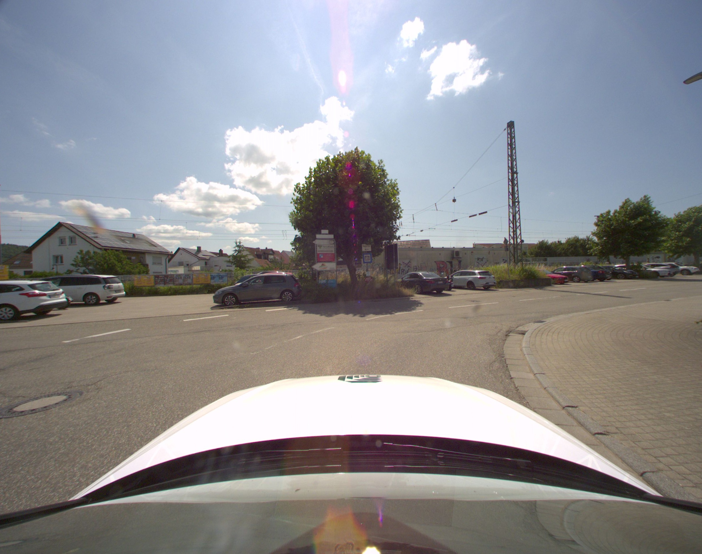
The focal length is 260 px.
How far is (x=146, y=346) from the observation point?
19.7 feet

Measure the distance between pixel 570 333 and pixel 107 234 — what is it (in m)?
58.9

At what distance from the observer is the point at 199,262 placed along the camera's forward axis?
199ft

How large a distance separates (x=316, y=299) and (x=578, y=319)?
33.4 feet

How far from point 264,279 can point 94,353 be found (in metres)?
7.43

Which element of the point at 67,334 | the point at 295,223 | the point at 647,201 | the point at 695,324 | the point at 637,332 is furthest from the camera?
the point at 647,201

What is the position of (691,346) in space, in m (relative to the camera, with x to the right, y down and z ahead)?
(5.84, 1.22, 4.58)

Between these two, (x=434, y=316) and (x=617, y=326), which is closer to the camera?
(x=617, y=326)

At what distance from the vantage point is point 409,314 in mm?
9619

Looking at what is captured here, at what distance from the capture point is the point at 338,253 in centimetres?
1714

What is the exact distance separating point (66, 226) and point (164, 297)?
1427 inches

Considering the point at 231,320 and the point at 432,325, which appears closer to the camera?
the point at 432,325

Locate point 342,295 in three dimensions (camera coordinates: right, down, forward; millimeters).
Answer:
(-724, 1065, 13837)

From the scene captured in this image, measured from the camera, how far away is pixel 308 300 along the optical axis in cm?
1304

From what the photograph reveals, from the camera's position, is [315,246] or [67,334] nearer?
[67,334]

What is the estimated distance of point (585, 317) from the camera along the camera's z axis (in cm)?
807

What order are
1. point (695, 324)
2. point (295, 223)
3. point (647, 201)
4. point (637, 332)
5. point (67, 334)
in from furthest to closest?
point (647, 201) → point (295, 223) → point (67, 334) → point (695, 324) → point (637, 332)

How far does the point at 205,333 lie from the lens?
7207mm

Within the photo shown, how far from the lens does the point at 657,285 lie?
1856 centimetres

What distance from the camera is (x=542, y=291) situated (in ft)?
54.7

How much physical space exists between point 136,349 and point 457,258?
2460 cm

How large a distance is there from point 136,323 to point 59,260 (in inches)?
1873

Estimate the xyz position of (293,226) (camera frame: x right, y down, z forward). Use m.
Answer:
(-3.71, -2.92, 15.73)
